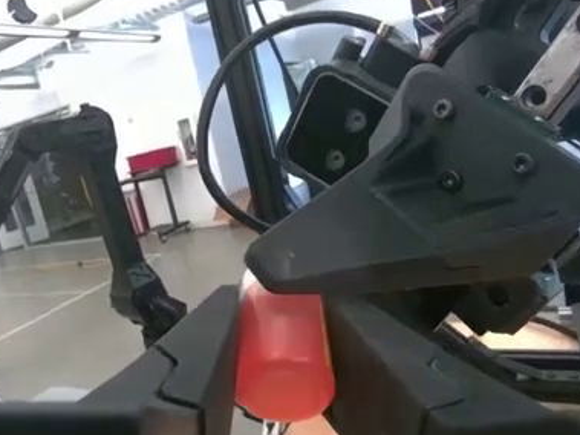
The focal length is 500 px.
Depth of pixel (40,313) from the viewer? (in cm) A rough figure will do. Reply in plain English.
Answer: The distance from the camera to pixel (40,313) is 386 cm.
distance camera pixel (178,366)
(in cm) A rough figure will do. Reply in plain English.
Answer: Looking through the camera, pixel (178,366) is about 7 cm away.
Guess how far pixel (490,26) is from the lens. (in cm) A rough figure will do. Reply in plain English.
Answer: Pixel (490,26) appears at a camera distance of 15 cm.
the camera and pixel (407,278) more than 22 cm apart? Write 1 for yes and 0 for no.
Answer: 0
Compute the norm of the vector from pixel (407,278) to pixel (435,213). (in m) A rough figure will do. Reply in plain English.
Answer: A string stretched from pixel (407,278) to pixel (435,213) would measure 0.02 m.
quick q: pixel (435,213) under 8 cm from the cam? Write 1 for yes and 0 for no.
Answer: 0
